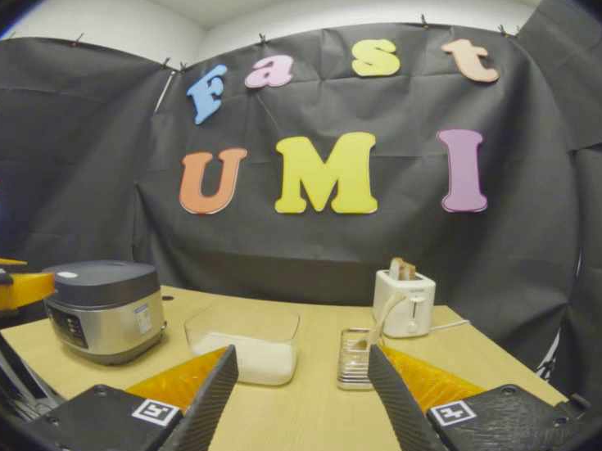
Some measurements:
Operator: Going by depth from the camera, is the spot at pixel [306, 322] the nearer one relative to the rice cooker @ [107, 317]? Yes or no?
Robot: no
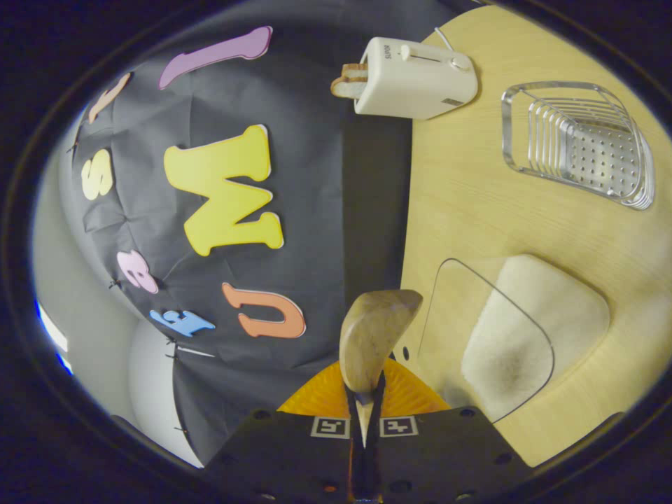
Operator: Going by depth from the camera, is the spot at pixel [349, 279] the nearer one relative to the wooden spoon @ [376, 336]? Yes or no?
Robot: no
